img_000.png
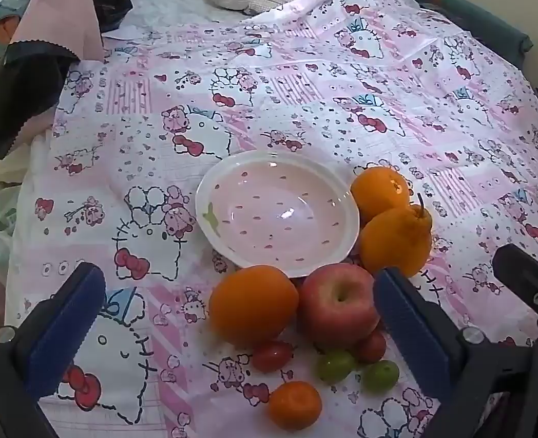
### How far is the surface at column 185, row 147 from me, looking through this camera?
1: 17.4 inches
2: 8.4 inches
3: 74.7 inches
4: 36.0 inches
1

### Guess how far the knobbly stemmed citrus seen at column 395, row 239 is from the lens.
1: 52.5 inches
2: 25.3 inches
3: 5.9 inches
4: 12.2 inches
4

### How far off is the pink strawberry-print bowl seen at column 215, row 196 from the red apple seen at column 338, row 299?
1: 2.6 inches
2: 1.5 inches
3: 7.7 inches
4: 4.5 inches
3

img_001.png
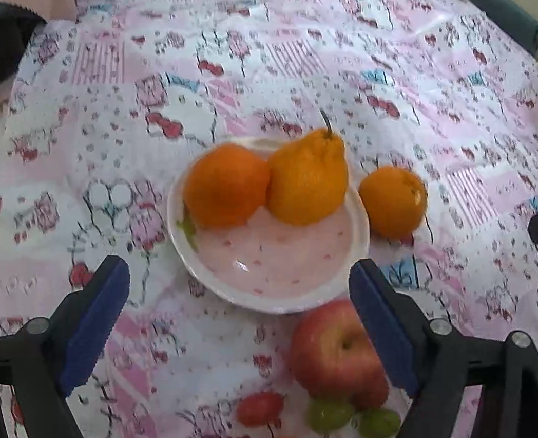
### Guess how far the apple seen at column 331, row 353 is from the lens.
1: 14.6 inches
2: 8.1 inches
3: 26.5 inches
2

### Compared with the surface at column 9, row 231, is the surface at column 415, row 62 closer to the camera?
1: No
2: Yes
1

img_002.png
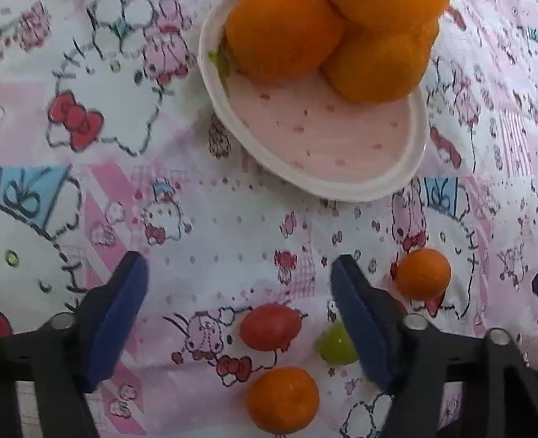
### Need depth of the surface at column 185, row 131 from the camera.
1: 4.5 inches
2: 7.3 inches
2

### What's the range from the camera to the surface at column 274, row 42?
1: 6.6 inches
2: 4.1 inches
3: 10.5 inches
1

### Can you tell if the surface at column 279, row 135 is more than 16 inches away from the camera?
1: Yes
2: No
2

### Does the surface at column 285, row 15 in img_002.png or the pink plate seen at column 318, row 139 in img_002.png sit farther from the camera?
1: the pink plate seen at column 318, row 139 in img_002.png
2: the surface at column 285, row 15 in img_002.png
1

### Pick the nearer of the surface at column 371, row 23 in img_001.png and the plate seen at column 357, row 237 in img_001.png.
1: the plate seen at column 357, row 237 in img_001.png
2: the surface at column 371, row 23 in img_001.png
1

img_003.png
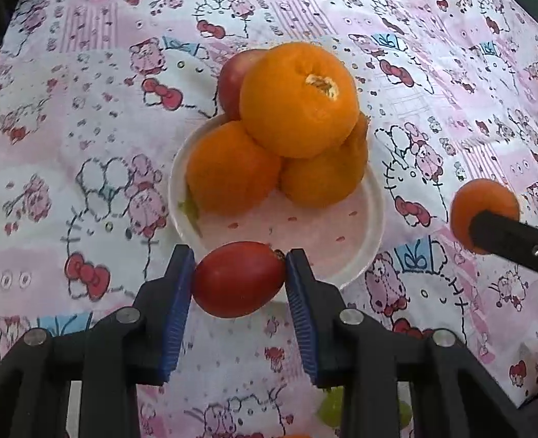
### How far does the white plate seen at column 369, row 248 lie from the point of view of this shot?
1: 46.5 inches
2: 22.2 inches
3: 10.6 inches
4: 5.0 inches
3

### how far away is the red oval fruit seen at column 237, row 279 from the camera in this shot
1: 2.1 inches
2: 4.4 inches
2

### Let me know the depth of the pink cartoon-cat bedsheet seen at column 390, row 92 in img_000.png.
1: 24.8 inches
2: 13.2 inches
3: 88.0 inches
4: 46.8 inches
1

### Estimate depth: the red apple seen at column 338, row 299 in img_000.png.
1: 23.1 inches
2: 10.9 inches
2

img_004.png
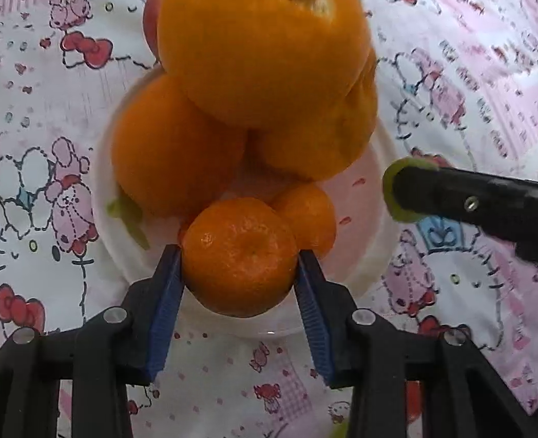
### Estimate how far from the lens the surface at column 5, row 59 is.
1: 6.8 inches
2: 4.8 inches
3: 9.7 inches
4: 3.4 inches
1

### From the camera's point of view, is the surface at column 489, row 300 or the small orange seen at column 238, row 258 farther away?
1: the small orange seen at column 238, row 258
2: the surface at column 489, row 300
2

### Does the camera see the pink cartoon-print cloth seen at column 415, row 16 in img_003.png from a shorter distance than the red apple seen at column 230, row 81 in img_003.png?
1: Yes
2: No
2

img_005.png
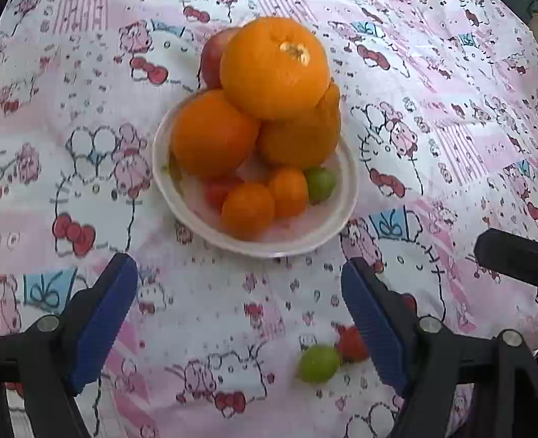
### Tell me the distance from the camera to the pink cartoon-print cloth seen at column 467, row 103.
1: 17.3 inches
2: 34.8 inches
1

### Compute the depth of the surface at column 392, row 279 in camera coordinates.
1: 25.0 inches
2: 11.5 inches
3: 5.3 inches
2

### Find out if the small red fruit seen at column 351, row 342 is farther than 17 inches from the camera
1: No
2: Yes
1

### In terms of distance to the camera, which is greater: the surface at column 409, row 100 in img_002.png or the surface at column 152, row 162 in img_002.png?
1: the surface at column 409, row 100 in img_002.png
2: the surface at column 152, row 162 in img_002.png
1

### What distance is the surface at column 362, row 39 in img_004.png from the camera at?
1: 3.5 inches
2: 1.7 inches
1

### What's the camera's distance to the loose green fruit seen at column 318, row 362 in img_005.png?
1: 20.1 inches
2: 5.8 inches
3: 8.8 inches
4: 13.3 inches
3

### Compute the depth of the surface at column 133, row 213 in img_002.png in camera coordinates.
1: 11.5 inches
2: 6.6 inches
2

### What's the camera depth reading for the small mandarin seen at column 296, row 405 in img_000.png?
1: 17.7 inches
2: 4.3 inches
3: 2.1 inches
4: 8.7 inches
4

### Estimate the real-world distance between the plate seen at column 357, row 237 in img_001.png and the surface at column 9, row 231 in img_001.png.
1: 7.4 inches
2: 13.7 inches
2

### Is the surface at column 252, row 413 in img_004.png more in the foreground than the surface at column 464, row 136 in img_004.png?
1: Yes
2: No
1

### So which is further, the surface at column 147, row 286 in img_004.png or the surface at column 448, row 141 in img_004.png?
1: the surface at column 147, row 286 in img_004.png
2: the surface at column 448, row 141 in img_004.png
2

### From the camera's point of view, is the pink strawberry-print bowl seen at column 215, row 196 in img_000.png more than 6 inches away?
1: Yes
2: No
1

